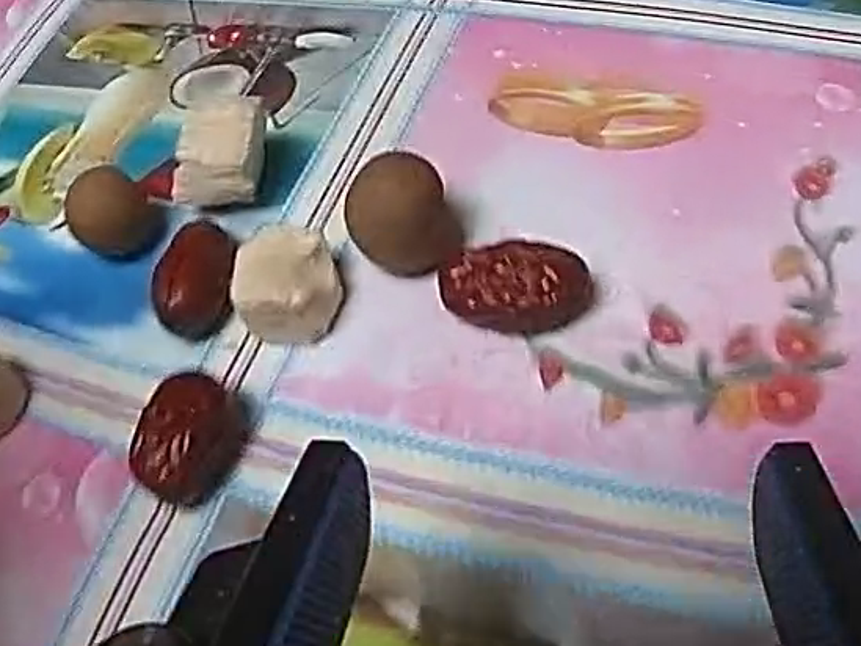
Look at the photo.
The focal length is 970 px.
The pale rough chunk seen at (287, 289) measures 0.023 metres across.
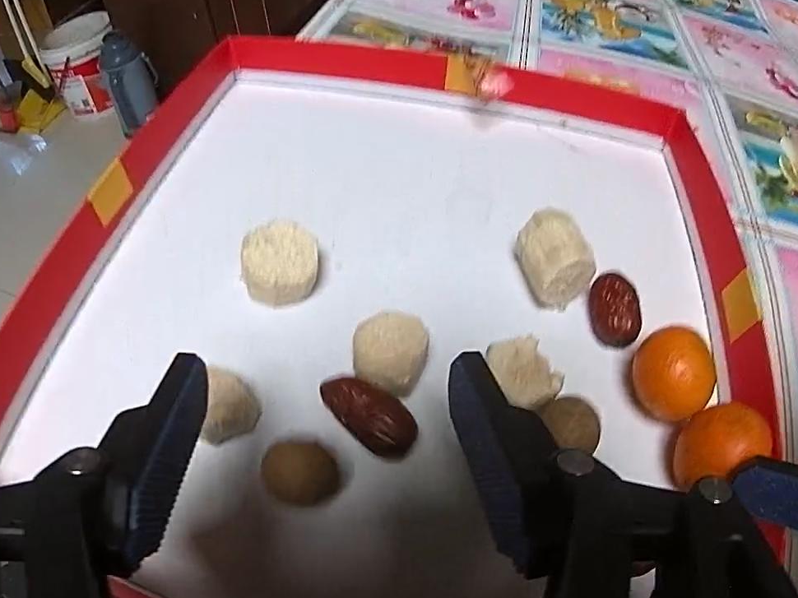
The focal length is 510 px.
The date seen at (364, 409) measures 0.016 metres across.
